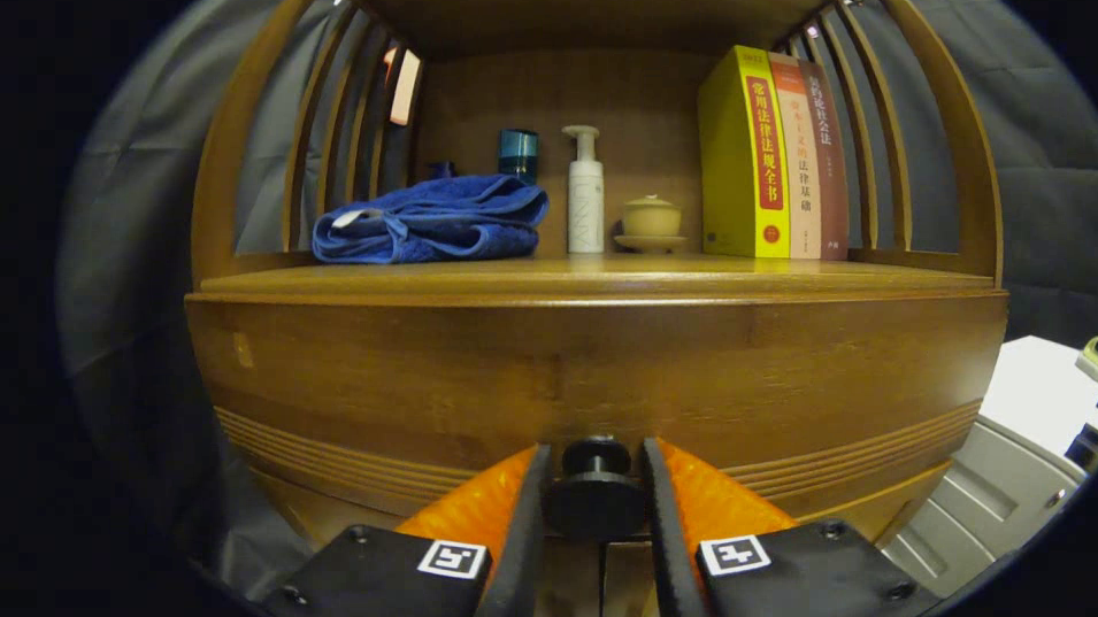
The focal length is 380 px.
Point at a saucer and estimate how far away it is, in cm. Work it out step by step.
Pixel: (637, 241)
Opposite edges: (617, 242), (683, 244)
Size in the image = √((683 - 617)² + (244 - 242)²) = 66 px
Actual size ≈ 8.1 cm
Depth = focal length × actual size / size in the image = 380 × 8.1 / 66 = 46.6 cm
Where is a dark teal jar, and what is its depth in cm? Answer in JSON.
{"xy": [514, 140], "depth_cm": 43.2}
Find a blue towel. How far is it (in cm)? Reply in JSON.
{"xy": [458, 218], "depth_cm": 25.7}
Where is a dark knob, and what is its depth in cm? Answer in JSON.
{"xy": [596, 496], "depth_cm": 11.5}
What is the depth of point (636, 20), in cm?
37.9
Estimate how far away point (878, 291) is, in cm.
14.2
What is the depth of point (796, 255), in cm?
34.2
